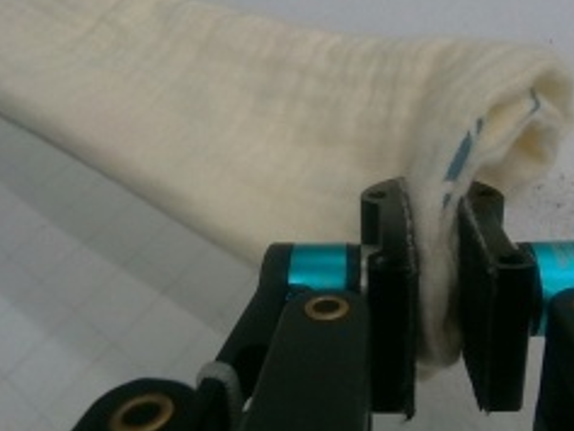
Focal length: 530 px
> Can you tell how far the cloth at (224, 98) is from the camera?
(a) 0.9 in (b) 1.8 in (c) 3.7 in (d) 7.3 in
(d)
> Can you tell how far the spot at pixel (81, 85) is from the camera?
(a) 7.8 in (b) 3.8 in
(a)
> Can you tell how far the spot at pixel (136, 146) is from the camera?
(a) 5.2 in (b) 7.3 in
(b)
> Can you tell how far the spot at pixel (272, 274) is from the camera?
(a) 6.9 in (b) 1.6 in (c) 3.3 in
(c)
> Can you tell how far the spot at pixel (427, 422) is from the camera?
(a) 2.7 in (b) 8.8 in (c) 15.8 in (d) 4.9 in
(d)
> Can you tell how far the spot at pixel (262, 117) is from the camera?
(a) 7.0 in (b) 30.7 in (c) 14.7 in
(a)
